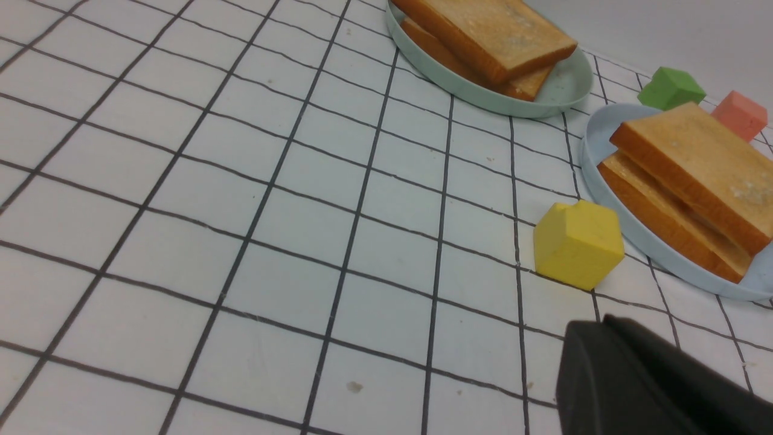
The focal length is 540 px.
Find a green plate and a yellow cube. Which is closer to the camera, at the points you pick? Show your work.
Green plate: at (567, 84), depth ≈ 47.2 cm
Yellow cube: at (577, 244), depth ≈ 28.7 cm
Depths: 28.7 < 47.2
Closer: yellow cube
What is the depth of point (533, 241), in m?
0.32
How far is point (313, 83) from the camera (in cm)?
35.5
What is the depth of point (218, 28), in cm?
35.9
